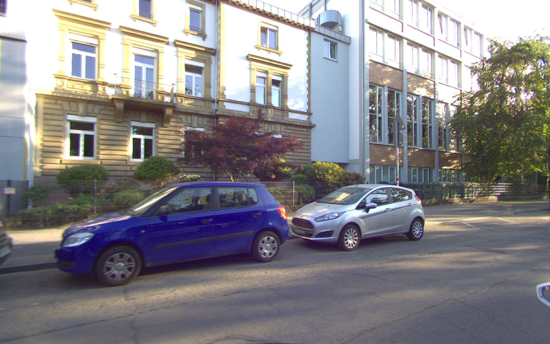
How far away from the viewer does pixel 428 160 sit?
25.4m

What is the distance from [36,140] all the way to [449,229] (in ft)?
56.6

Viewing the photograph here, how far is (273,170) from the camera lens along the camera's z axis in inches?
561

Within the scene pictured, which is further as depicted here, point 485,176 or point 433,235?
point 485,176

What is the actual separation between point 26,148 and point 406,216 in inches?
583

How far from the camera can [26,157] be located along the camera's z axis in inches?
468

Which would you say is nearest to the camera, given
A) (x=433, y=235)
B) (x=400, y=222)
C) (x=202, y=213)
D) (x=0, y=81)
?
(x=202, y=213)

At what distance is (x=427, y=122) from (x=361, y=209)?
75.8 ft

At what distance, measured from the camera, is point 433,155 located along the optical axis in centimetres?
2577

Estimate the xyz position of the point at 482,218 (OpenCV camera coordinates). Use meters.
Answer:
(8.65, 1.79, 11.88)

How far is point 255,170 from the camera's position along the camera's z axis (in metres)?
14.8

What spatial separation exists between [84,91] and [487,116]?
26343mm

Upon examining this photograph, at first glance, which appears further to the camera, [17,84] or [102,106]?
[102,106]

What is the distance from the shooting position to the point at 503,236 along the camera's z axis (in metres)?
7.80

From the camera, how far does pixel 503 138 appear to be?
2106 centimetres

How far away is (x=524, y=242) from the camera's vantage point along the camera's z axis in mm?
6916

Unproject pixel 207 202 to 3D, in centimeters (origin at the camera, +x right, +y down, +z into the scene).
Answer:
(-121, 47, 491)

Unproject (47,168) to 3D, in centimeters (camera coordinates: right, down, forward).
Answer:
(-1062, -26, 1306)

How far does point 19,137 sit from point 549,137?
1245 inches

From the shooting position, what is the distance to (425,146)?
82.2ft

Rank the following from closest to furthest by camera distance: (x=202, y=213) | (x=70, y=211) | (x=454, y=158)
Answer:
1. (x=202, y=213)
2. (x=70, y=211)
3. (x=454, y=158)

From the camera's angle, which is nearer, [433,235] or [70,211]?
[433,235]

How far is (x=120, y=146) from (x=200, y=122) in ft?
14.6
